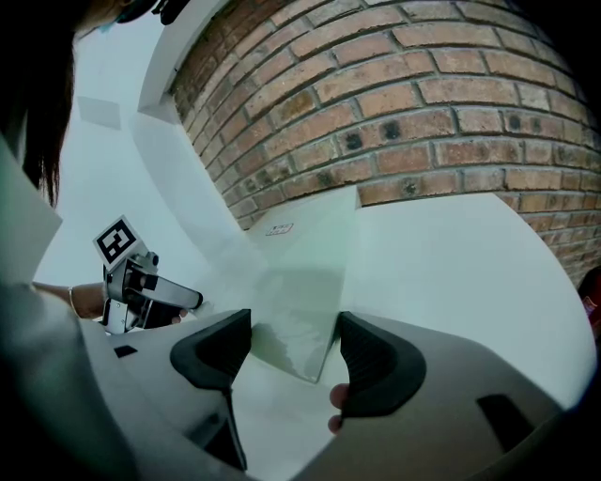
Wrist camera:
the sheet at (x=300, y=283) camera distance = 0.119 meters.
the point at (x=368, y=289) camera distance = 0.183 meters.
the point at (x=410, y=147) camera distance = 0.196 meters.
the point at (x=282, y=308) camera distance = 0.109 meters.
the point at (x=260, y=162) camera distance = 0.352 meters.
the point at (x=279, y=163) camera distance = 0.335 meters.
